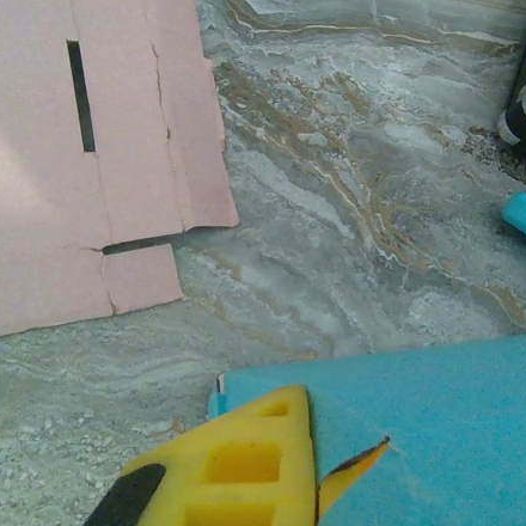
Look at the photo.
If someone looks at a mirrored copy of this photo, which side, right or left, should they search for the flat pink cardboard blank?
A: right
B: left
A

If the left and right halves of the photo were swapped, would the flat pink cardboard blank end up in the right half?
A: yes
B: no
A

